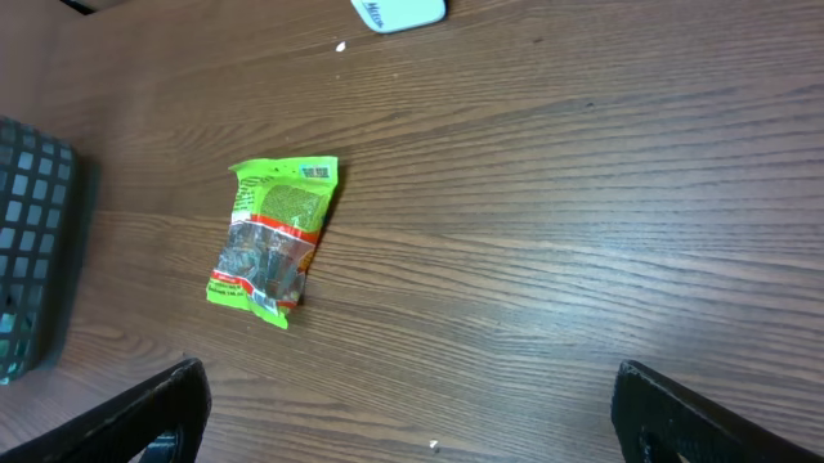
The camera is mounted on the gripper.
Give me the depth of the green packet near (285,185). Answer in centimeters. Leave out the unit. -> 43
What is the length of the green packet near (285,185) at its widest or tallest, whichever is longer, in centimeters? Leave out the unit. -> 17
